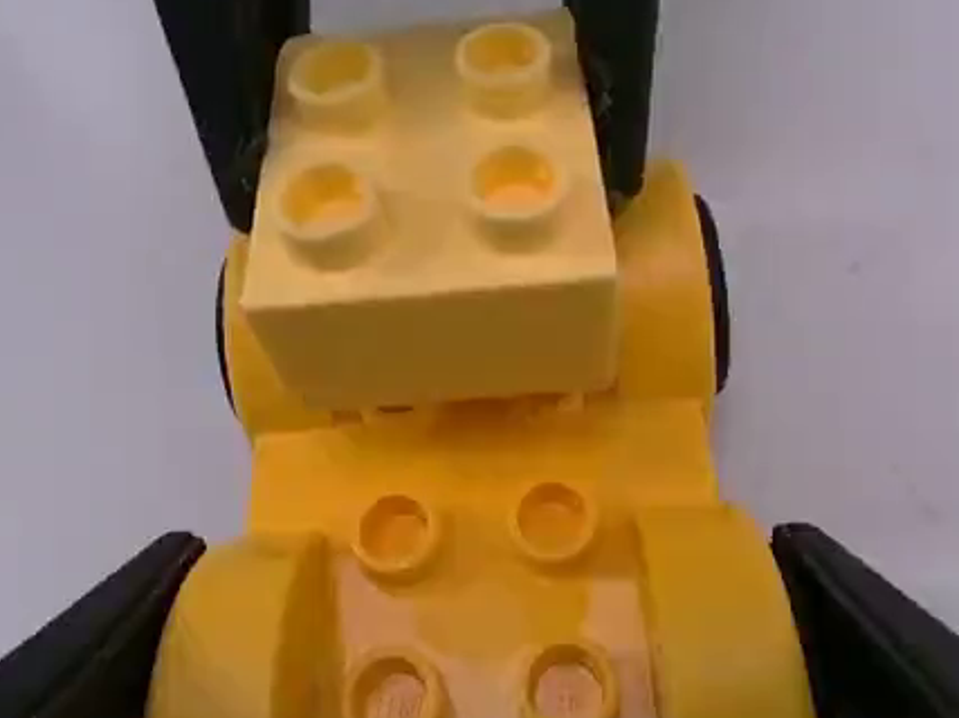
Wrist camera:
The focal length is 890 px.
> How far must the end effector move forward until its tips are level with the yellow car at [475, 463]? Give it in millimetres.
The yellow car at [475, 463]: 7 millimetres.
